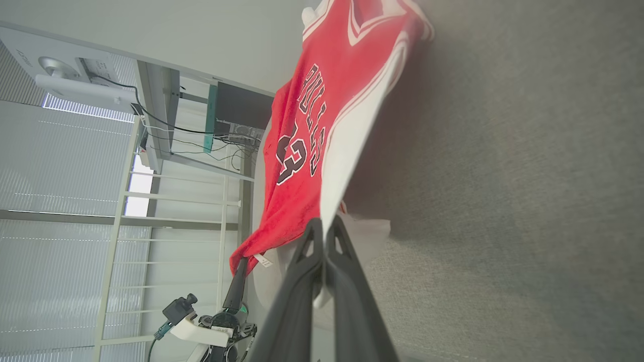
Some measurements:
The point at (233, 241) appears at a camera distance of 1.81 meters.
The depth of the point at (223, 247) is 1.76 meters.
Seen from the camera, the point at (169, 258) lies at a depth of 1.63 meters.
The point at (403, 277) lies at roughly 0.17 meters from the camera.
Looking through the camera, the point at (149, 77) is about 0.77 meters away.
The depth of the point at (110, 136) is 1.56 meters.
Measured in 3D, the distance from the point at (403, 277) to the point at (223, 247) is 1.81 meters.
In camera coordinates, the point at (404, 173) has a depth of 0.17 meters.
